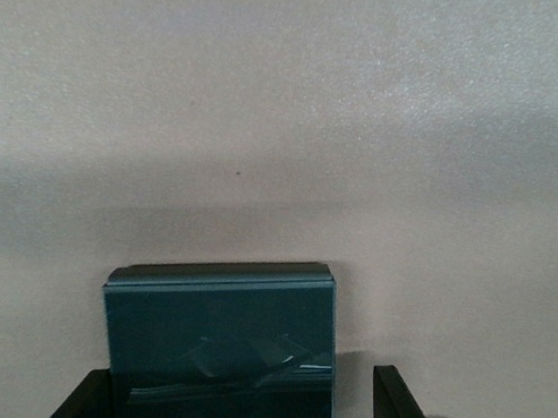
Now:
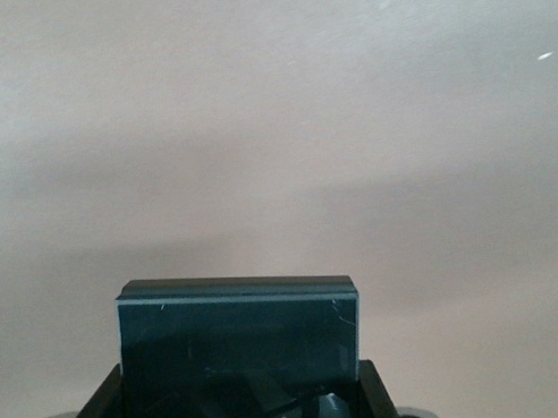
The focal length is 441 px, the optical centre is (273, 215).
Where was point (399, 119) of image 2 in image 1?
out of view
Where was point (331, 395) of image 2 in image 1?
moved
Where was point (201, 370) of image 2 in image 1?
moved
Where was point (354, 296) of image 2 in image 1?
moved
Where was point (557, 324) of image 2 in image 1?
out of view
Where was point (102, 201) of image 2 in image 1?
[447, 126]
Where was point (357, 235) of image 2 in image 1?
out of view
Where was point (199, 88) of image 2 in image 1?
out of view
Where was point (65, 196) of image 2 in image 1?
[388, 107]
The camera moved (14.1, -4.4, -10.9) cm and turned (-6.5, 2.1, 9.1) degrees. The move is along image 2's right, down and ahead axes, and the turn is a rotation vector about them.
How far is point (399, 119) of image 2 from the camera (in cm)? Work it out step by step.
Same point in image 1: out of view, so can't triangulate
Estimated depth ≈ 25.0 cm
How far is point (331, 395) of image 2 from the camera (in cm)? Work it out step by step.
Same point in image 1: it moved, so can't triangulate
Estimated depth ≈ 13.2 cm
